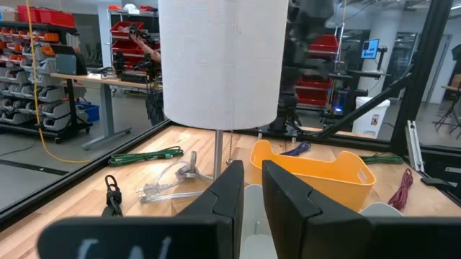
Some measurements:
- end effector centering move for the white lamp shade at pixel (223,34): Left: 19 mm; up: 67 mm
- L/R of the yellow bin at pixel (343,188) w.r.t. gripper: Right
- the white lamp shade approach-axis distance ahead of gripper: 149 mm
